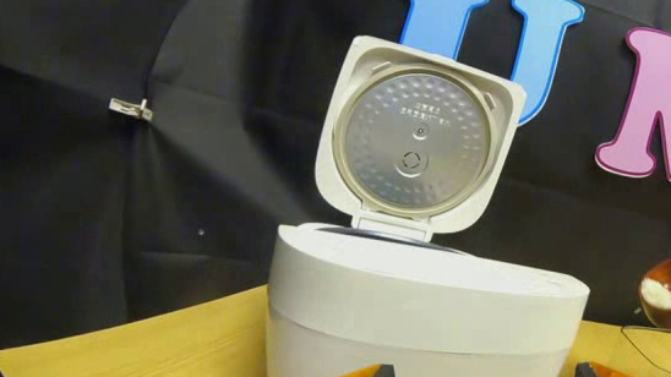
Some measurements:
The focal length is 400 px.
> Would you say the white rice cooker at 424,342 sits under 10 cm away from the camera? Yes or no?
no
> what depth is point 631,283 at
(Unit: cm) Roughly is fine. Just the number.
58
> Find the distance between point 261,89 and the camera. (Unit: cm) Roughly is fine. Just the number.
86
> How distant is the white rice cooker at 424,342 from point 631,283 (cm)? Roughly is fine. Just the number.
64
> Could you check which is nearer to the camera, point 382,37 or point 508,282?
point 508,282
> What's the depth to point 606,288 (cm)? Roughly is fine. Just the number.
61
